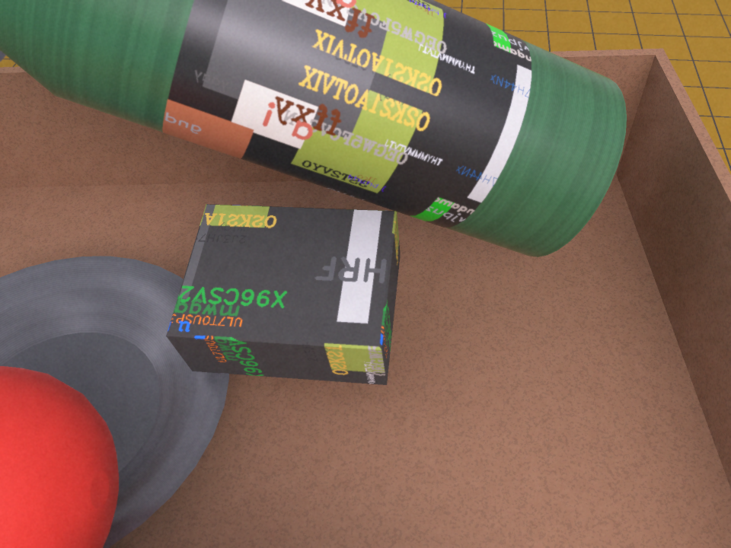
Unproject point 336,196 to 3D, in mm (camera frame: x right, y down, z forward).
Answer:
(-16, -42, 358)

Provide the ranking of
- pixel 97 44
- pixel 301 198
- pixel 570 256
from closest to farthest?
pixel 97 44, pixel 570 256, pixel 301 198

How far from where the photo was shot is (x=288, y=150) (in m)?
0.221

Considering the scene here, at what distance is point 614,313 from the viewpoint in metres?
0.300

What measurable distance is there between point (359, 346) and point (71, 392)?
93mm

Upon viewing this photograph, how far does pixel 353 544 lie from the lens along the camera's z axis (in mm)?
238

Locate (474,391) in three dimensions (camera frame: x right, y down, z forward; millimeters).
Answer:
(46, 49, 277)

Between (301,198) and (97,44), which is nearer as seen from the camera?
(97,44)

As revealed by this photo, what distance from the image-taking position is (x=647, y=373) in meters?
0.279

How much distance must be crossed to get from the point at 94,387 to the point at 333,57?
0.567 ft

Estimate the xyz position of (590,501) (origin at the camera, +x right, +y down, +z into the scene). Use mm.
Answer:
(83, 84, 245)

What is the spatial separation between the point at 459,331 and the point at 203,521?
5.19 inches

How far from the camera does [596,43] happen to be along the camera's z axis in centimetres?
45.4

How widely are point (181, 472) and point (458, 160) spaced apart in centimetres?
14.6

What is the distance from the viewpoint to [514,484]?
0.820 ft

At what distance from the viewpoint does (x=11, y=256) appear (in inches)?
13.28

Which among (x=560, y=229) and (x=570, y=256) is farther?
(x=570, y=256)

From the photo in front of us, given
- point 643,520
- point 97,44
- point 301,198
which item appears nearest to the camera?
point 97,44

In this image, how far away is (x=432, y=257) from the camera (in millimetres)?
327

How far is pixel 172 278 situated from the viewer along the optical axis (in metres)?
0.297

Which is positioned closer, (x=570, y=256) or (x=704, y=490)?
(x=704, y=490)

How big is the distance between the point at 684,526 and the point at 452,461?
3.33 inches

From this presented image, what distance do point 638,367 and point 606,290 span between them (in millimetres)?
42
